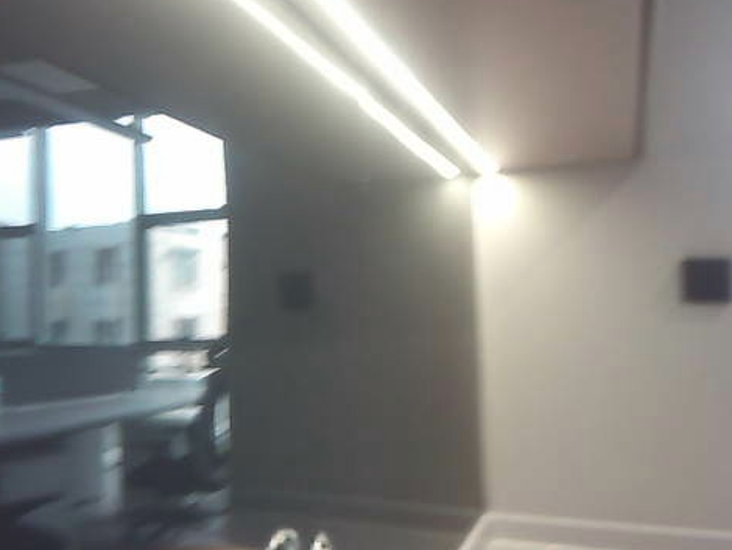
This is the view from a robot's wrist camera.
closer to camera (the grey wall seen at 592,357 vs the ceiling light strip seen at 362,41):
The ceiling light strip
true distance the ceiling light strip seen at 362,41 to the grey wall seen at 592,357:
854 millimeters
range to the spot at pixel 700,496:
1278 millimeters
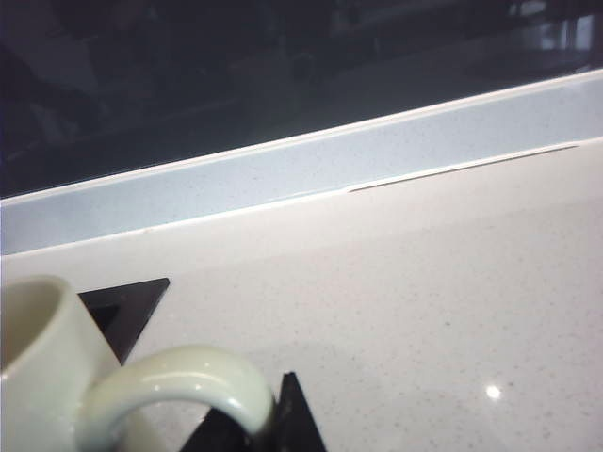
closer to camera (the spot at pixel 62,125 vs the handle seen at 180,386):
The handle seen at 180,386
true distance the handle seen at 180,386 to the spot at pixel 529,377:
154 millimeters
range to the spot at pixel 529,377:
174 millimeters
